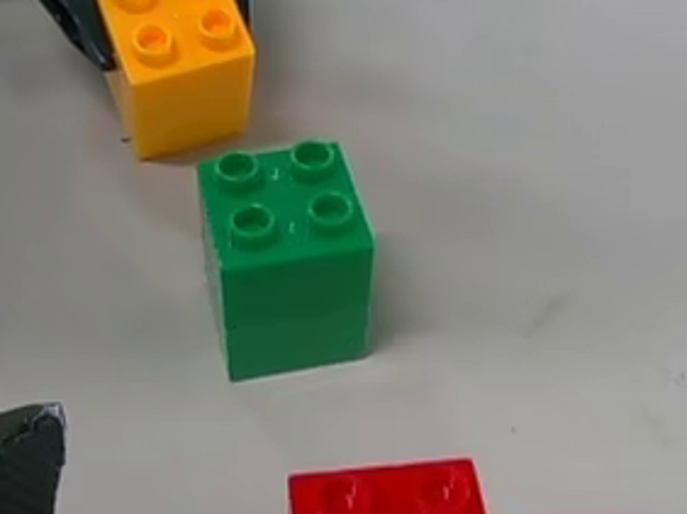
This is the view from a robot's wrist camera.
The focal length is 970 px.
Question: Distance of the point at (162, 408) from the lens?
Answer: The camera is 8in from the point at (162, 408).

Question: Distance of the point at (84, 37) from the lens?
Answer: The camera is 9in from the point at (84, 37).

Question: Distance of the point at (213, 439) from the lens?
Answer: The camera is 7in from the point at (213, 439).

Question: Distance of the point at (171, 364) from the lens?
Answer: The camera is 8in from the point at (171, 364).

Question: Distance of the point at (456, 257) from the lens?
Answer: The camera is 9in from the point at (456, 257).

